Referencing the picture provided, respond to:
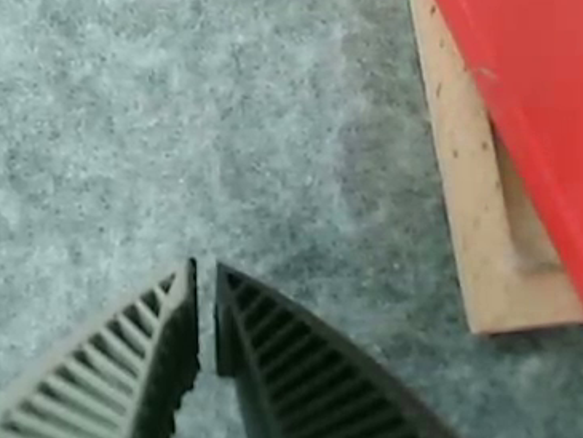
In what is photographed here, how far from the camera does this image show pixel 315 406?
90mm

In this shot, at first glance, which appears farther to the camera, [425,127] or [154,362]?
[425,127]

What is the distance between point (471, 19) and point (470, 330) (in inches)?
2.13

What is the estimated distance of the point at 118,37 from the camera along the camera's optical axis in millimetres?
132

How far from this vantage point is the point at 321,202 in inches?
5.21

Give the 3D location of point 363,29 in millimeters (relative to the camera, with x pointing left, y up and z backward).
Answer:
(-13, 36, -135)

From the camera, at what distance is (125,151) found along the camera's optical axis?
130 millimetres

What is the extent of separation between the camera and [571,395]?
0.134m

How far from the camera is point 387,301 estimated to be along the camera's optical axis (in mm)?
132

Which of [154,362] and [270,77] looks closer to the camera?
[154,362]

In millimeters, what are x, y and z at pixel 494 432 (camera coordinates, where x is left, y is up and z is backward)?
(-35, -37, -132)

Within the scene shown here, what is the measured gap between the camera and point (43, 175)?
0.129m

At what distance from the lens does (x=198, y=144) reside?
13.1 cm

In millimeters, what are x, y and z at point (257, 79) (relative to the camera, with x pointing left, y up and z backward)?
(6, 26, -133)

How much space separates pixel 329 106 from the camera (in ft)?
0.439

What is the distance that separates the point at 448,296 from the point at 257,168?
1.61 inches

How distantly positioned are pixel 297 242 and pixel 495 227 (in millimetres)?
34

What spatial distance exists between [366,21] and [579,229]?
2.06 inches

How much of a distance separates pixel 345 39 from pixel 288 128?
0.066 feet

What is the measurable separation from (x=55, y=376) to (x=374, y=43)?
0.083m
